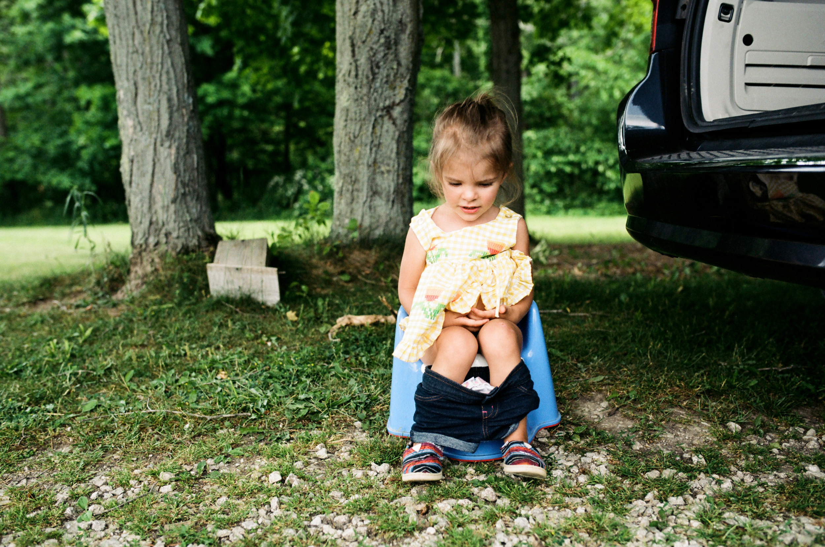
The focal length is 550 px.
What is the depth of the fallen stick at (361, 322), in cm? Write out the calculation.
Edge pixels: (328, 335), (393, 316)
Real span ≈ 37.8 cm
Apparent span = sqrt((393 - 328)^2 + (335 - 316)^2) = 68 px
Distance from the camera = focal length * real span / apparent span = 550 * 37.8 / 68 = 305.7 cm
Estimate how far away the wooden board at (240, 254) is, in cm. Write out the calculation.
Edge pixels: (215, 253), (266, 253)
Real span ≈ 31.8 cm
Apparent span = 266 - 215 = 51 px
Distance from the camera = focal length * real span / apparent span = 550 * 31.8 / 51 = 342.9 cm
